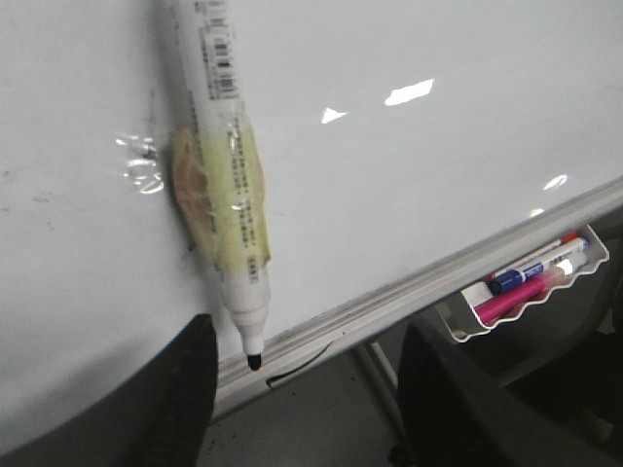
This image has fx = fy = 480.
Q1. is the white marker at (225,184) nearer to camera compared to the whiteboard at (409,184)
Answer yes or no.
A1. yes

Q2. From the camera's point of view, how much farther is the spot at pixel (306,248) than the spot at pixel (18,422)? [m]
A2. Seen from the camera, the spot at pixel (306,248) lies further off than the spot at pixel (18,422) by about 0.045 meters.

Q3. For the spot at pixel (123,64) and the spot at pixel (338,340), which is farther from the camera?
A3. In this photo, of the spot at pixel (123,64) and the spot at pixel (338,340), the more distant one is the spot at pixel (338,340).

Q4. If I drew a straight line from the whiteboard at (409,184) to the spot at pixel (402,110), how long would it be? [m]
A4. The segment joining the whiteboard at (409,184) and the spot at pixel (402,110) has a length of 0.033 meters.

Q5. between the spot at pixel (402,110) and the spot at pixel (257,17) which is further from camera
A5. Of the spot at pixel (402,110) and the spot at pixel (257,17), the more distant from the viewpoint is the spot at pixel (402,110).

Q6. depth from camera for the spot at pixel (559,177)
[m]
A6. The range from the camera to the spot at pixel (559,177) is 0.280 meters.

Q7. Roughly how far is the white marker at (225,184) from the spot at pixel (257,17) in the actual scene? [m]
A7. Going straight from the white marker at (225,184) to the spot at pixel (257,17) covers 0.060 meters.

